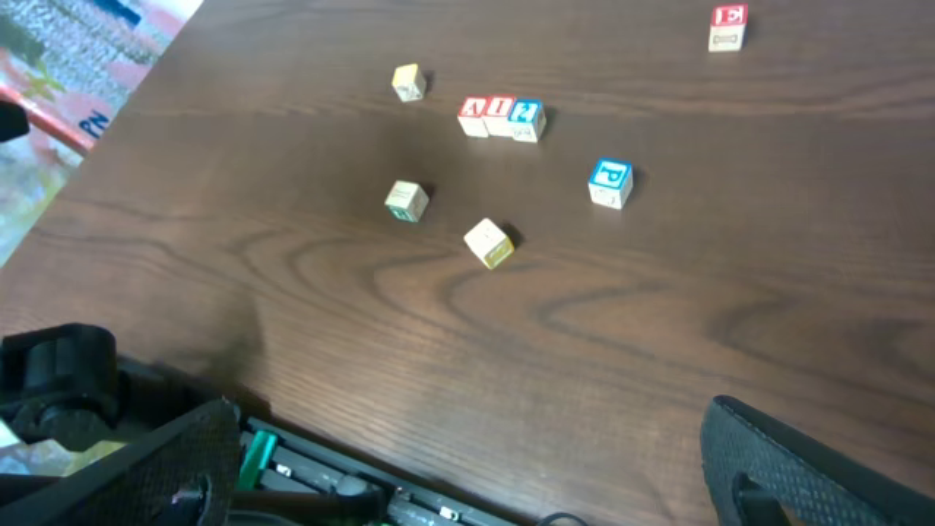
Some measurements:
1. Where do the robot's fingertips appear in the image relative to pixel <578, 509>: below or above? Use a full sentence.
In the image, the robot's fingertips are above pixel <578, 509>.
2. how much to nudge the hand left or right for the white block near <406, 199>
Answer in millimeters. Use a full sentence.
The off-center distance of the white block near <406, 199> from the gripper centerline is 61 millimeters to the left.
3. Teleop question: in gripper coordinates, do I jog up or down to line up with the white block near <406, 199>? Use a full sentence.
To aim directly at the white block near <406, 199>, the end effector must shift, in its own frame, down.
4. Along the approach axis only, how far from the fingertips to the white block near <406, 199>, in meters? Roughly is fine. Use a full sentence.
The fingertips would draw even with the white block near <406, 199> after a forward move of 0.40 meters.
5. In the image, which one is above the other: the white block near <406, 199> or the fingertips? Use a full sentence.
In the image, the white block near <406, 199> is above the fingertips.
